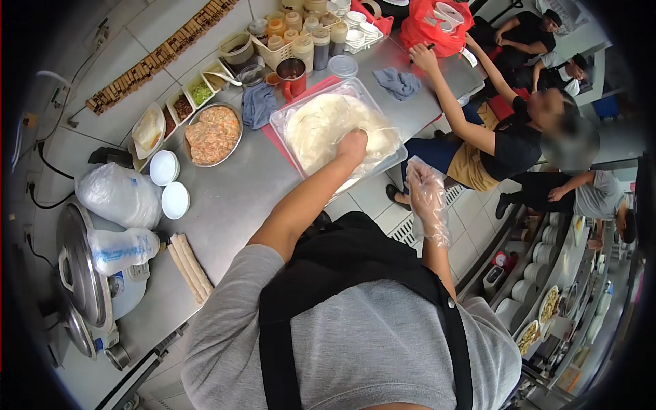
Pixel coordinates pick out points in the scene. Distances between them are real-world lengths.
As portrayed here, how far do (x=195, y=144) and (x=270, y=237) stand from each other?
1.227 feet

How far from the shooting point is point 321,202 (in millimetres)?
399

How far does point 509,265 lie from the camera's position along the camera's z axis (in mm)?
1120

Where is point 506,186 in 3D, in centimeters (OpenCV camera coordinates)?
(172.4, -18.3, 154.8)

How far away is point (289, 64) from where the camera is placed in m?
0.477

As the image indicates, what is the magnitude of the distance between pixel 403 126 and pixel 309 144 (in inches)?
12.47

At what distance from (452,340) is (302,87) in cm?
67.4

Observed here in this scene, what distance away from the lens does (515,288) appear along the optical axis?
3.132 ft

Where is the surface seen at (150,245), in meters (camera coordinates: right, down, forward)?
(-0.502, 0.111, 0.410)

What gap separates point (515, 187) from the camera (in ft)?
4.886

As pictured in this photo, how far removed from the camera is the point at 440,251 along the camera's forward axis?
367 mm

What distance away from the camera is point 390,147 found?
1.854 ft

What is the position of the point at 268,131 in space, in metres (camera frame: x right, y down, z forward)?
(-0.187, -0.214, 0.569)

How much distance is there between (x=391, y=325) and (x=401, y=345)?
0.032 meters

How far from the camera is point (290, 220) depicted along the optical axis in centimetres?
32.8

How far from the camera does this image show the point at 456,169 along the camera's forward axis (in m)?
0.916

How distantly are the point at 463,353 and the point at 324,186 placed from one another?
0.355m

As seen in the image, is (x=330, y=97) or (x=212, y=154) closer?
(x=212, y=154)

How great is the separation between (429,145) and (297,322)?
5.504 feet
